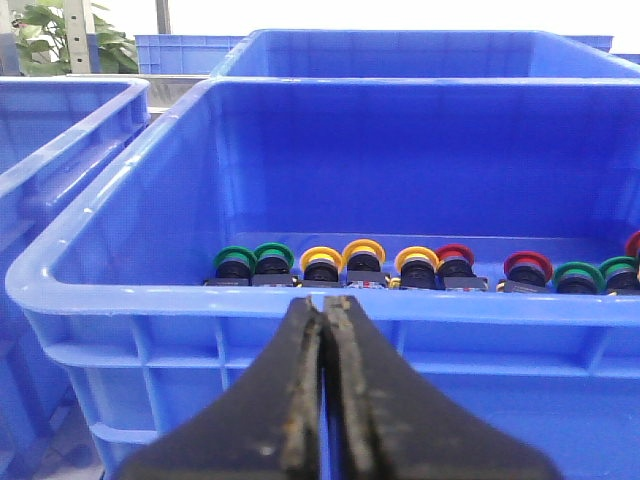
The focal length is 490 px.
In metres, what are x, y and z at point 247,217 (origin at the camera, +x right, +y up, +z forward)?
(-0.076, 0.000, 0.505)

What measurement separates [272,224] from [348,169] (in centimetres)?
10.0

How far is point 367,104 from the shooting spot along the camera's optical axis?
1.450ft

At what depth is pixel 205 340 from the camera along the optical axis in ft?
0.58

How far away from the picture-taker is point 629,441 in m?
0.21

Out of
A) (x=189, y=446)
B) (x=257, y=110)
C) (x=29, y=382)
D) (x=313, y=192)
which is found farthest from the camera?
(x=313, y=192)

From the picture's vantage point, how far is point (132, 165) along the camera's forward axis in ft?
0.88

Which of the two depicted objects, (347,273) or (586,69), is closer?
(347,273)

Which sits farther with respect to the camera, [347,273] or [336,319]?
[347,273]

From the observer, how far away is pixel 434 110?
44.3cm

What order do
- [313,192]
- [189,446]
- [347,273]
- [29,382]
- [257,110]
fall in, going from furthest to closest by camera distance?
[313,192], [257,110], [347,273], [29,382], [189,446]

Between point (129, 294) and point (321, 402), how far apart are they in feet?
0.32

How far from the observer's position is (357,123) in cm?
45.1

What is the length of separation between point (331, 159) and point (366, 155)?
34 mm

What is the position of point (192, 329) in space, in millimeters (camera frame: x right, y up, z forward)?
(-46, -40, 176)

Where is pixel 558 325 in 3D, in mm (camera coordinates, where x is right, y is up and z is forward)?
(83, -37, 172)

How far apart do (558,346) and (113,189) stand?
209mm

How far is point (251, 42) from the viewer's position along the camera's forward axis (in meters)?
0.62

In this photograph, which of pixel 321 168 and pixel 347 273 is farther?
pixel 321 168

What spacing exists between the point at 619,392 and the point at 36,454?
29.3 centimetres

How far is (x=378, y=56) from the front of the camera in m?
0.73

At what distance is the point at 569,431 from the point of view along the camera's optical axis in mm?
203

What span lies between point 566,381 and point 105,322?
173mm
